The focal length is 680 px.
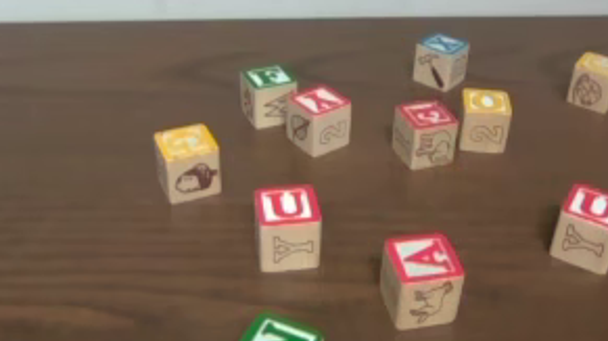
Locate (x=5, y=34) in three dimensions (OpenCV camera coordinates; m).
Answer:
(-0.246, -0.112, 0.569)

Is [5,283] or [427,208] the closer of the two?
[5,283]

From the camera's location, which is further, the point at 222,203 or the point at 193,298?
the point at 222,203

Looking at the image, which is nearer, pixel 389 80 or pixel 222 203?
pixel 222 203

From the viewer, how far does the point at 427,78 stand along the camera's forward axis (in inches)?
19.83

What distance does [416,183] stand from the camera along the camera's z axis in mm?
405

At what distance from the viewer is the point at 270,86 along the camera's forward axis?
0.439 meters

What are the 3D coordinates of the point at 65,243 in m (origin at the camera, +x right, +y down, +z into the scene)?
(-0.123, 0.038, 0.359)

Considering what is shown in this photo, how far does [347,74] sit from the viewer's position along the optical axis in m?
0.521

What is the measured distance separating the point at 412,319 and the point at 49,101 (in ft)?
1.005

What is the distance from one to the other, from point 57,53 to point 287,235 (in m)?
0.310

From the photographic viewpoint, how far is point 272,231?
32.7 cm

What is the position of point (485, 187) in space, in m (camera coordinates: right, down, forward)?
(0.109, 0.010, 0.402)

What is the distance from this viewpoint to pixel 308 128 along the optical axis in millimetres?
418

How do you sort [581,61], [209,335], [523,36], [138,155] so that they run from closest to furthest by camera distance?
[209,335] < [138,155] < [581,61] < [523,36]

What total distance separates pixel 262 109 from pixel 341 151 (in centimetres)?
6.0

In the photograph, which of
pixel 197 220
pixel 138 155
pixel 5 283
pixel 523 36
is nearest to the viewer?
pixel 5 283

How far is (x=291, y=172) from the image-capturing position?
0.412 meters

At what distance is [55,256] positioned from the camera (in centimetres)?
35.2

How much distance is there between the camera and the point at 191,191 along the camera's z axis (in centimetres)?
38.5

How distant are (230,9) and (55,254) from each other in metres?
0.317

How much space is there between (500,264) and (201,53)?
30.3cm

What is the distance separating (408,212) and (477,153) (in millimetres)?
80
